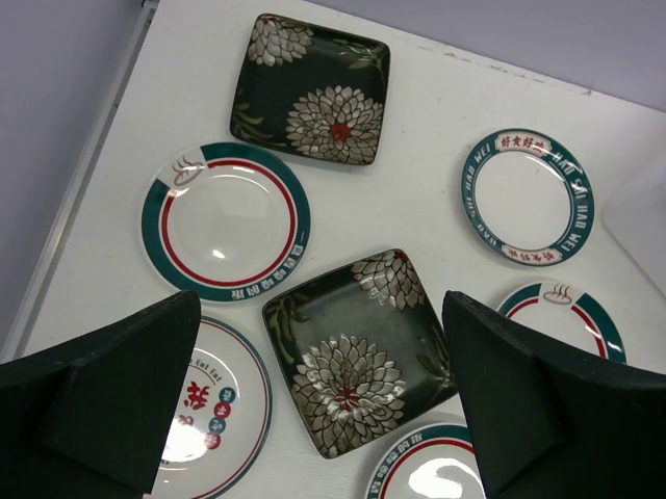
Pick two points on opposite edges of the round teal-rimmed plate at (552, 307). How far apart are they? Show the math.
True size ≈ 15.5 cm
Edges: (514, 291), (619, 335)
Size in pixels = √((619 − 514)² + (335 − 291)²) = 114 px
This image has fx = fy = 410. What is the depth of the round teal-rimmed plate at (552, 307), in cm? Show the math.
Distance from the camera = focal length × true size ÷ size in pixels = 410 × 15.5 ÷ 114 = 55.7 cm
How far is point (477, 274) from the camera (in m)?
0.537
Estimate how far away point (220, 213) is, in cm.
49.5
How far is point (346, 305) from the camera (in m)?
0.494
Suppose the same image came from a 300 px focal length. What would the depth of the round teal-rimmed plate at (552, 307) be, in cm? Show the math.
Distance from the camera = focal length × true size ÷ size in pixels = 300 × 15.5 ÷ 114 = 40.8 cm
